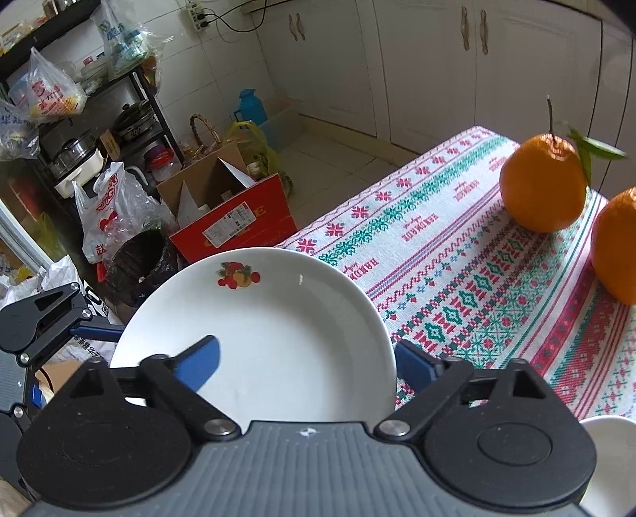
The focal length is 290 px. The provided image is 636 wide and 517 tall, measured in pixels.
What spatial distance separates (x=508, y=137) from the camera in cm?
67.9

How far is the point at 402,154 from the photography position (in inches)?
44.37

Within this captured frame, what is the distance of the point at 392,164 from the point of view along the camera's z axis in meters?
1.21

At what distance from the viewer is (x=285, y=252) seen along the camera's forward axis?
17.5cm

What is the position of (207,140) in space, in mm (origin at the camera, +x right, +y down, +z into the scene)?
(-500, -656, 1309)

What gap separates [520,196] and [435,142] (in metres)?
0.93

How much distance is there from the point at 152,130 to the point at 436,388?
4.678 feet

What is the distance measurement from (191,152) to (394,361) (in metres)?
1.18

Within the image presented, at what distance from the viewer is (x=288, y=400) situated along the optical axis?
148 millimetres

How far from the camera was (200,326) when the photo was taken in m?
0.18

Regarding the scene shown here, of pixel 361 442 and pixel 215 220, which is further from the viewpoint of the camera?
pixel 215 220

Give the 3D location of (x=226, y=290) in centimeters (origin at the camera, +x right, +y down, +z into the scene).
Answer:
(-5.3, 1.1, 18.7)

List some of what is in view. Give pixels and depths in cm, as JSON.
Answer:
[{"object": "red cardboard box", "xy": [235, 219], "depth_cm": 71.0}, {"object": "patterned cloth", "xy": [456, 254], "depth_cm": 20.2}]

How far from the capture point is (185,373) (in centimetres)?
9.9

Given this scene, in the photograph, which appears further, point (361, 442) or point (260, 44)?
point (260, 44)

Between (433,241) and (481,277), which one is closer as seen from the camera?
(481,277)

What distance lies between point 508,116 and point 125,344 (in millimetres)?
993

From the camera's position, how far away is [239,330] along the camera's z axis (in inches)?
6.99
